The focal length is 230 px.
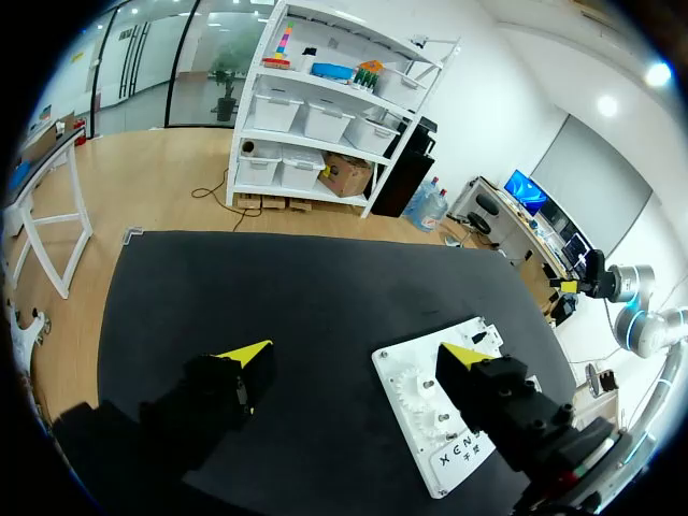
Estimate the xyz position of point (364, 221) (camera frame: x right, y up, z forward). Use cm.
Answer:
(8.6, 33.5, 183.9)

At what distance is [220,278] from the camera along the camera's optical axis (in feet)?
0.87

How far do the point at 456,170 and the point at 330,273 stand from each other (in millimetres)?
2458

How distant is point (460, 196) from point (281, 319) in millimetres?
2868

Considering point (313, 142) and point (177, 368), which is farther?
point (313, 142)

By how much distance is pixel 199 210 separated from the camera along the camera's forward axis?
3.973 ft

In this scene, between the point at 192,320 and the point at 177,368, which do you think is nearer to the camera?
the point at 177,368

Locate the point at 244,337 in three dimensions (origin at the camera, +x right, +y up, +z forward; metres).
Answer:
(-0.128, -0.086, 0.232)

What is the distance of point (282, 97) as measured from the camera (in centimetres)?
101.7

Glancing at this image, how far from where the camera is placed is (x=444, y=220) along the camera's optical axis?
248.2 centimetres

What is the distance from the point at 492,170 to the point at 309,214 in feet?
7.71

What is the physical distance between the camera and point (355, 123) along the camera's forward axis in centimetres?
131.7

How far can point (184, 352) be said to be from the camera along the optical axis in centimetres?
18.2

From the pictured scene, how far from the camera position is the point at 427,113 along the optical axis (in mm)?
1652

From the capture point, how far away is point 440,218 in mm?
2066

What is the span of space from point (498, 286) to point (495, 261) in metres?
0.16

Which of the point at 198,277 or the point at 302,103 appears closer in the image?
the point at 198,277

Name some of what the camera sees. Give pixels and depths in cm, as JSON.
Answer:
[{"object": "board", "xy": [413, 388], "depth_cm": 25.1}]
